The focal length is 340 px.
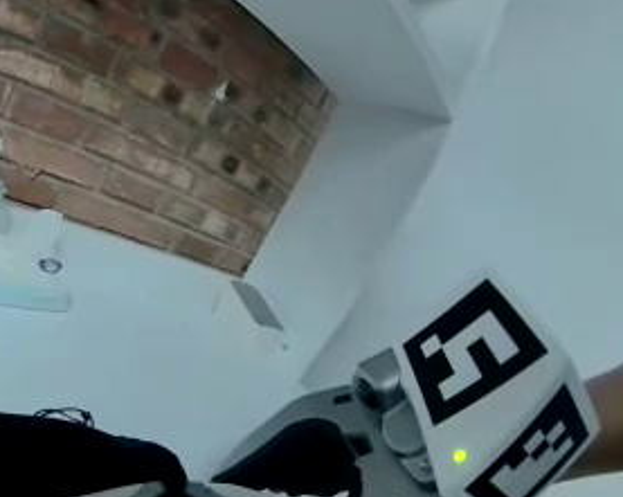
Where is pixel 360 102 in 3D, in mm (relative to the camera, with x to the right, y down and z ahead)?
(107, -286, 704)

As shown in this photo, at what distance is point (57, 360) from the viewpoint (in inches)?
9.85

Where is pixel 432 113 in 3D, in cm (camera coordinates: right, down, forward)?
(20.9, -22.4, 60.0)

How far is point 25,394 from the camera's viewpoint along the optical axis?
0.616 ft

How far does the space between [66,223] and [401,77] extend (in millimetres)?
555

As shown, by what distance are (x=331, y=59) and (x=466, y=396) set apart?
594mm

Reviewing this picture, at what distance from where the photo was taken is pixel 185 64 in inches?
21.08

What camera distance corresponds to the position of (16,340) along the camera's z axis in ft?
0.765

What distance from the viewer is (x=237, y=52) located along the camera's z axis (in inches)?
23.48

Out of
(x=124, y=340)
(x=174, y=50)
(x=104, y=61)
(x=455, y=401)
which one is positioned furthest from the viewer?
(x=174, y=50)

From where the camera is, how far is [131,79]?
0.478 meters

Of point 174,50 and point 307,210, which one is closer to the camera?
point 174,50

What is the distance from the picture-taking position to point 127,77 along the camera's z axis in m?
0.472

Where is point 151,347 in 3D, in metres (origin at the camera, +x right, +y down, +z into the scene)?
(-0.200, 0.126, 0.389)

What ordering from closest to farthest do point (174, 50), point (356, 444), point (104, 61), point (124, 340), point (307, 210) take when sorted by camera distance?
point (356, 444) → point (124, 340) → point (104, 61) → point (174, 50) → point (307, 210)

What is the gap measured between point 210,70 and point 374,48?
0.272 meters

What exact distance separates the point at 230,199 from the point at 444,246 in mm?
409

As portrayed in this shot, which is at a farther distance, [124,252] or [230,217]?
[230,217]

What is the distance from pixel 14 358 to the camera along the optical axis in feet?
0.696

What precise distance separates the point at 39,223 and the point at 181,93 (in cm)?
34.0

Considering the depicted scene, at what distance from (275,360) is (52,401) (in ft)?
1.431

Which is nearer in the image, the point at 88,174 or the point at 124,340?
the point at 124,340

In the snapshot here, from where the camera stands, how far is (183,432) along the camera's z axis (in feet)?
0.921
